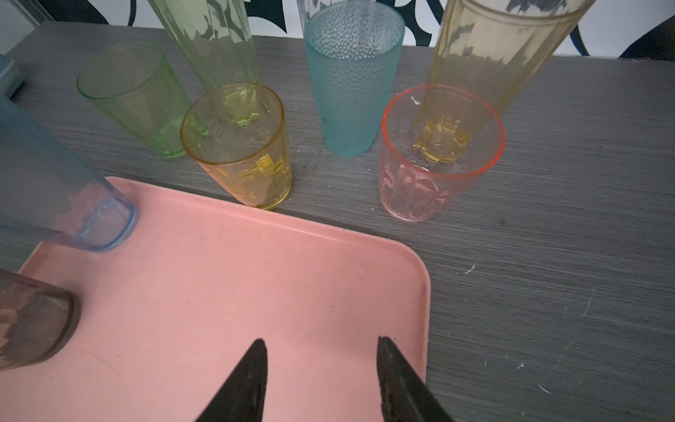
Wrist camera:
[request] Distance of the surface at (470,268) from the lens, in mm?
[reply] 214 mm
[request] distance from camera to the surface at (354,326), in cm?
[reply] 19.8 cm
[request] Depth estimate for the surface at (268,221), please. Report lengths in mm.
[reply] 243 mm
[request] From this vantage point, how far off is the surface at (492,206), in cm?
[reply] 23.8 cm
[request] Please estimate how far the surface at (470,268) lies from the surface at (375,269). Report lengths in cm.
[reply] 8.7 cm
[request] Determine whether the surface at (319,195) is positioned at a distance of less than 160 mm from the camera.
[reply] no
